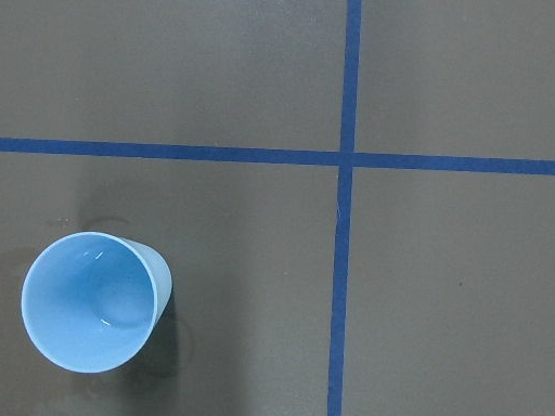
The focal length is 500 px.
The surface at 53,287 or the surface at 46,230, farther from camera?
the surface at 46,230
Is it more than 44cm from the camera to the surface at 538,377?
no
Distance of the surface at 431,99 from camera < 80cm?
yes
Give me the range from the camera to the surface at 7,412.
35.4cm
What is the true 3D distance from the surface at 7,412 to the surface at 446,95?
38.6cm
Find the depth of the surface at 446,95.
35.3cm
How far is the surface at 46,230 to the surface at 538,377?
36.1cm
Camera distance of the surface at 106,49?
35.5cm
